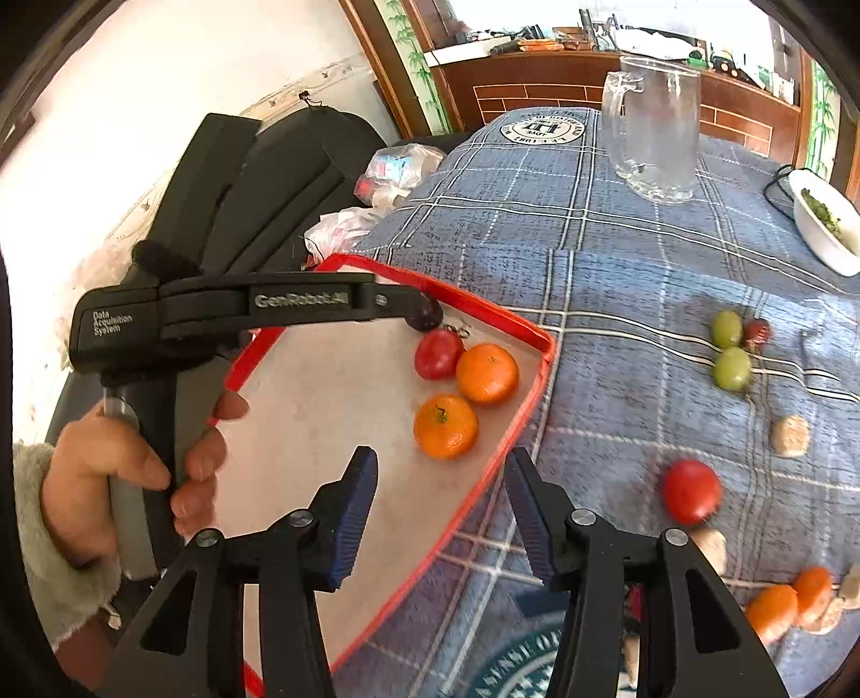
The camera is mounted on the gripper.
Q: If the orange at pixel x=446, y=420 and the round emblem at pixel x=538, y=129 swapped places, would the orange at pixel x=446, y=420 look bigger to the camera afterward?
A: no
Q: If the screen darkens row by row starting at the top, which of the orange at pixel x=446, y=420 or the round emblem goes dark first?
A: the round emblem
